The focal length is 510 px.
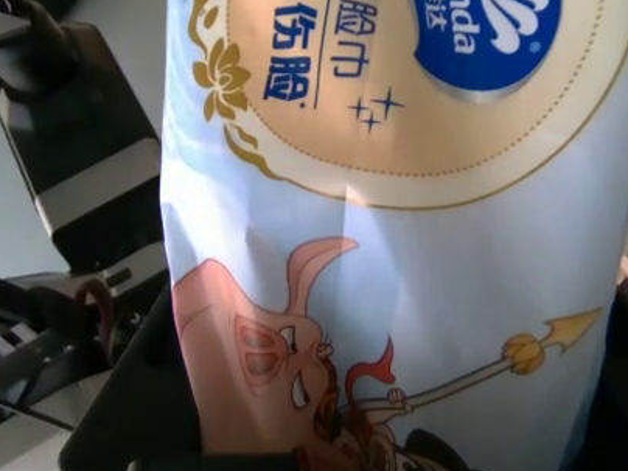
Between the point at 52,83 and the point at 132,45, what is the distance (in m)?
1.167

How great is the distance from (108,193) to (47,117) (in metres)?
0.119

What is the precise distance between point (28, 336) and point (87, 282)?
0.078 m

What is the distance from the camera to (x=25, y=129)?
1.853 ft

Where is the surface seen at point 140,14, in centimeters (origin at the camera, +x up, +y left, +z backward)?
(71.0, 55.7, -164.4)

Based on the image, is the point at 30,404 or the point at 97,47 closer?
the point at 30,404

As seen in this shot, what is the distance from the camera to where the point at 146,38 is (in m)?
1.611

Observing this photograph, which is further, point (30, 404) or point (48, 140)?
point (48, 140)

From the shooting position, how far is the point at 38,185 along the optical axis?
1.790 feet

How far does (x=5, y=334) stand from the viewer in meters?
0.379

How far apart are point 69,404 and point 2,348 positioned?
9.4 centimetres

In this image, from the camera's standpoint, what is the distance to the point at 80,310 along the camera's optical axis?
443mm

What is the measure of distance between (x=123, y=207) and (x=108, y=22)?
4.550 ft

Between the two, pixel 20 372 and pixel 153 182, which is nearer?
pixel 20 372

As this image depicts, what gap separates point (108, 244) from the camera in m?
0.544

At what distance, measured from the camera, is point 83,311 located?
447 mm

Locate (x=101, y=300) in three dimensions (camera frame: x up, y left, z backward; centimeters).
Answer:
(-5.9, 19.1, -46.3)

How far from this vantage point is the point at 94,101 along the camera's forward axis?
579mm

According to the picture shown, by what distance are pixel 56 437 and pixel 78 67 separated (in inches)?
15.70

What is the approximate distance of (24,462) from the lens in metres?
0.446

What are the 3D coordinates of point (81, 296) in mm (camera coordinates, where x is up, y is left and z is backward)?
(-54, 204, -452)
